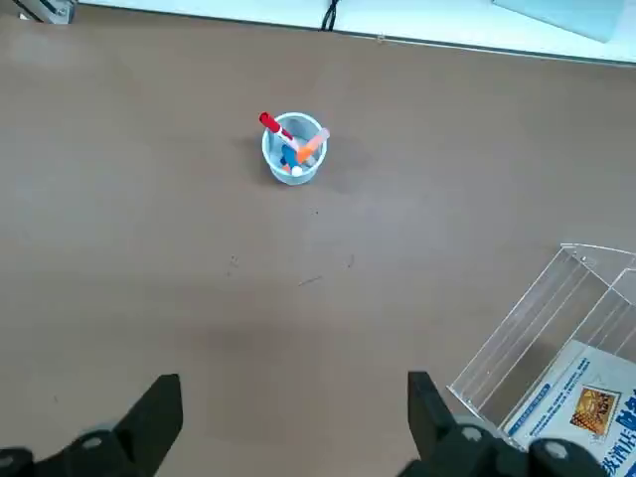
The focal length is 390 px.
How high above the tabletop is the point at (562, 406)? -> 5.2 inches.
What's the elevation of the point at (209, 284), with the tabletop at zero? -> 0.0 inches.
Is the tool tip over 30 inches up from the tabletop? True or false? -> False.
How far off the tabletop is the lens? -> 25.0 inches.
